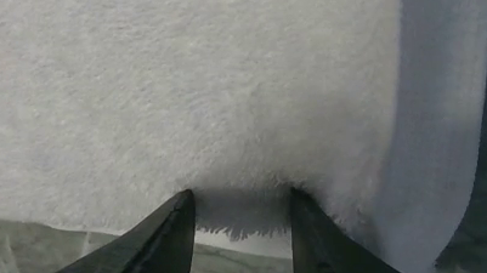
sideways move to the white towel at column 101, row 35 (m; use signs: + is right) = -0.045
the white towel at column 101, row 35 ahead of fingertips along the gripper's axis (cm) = 4.2
